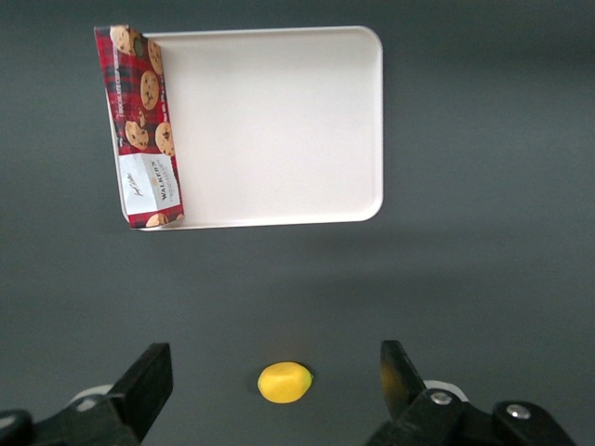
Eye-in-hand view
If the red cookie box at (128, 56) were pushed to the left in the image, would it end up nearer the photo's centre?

no

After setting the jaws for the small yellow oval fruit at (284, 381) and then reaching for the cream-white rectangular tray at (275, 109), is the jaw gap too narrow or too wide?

too narrow

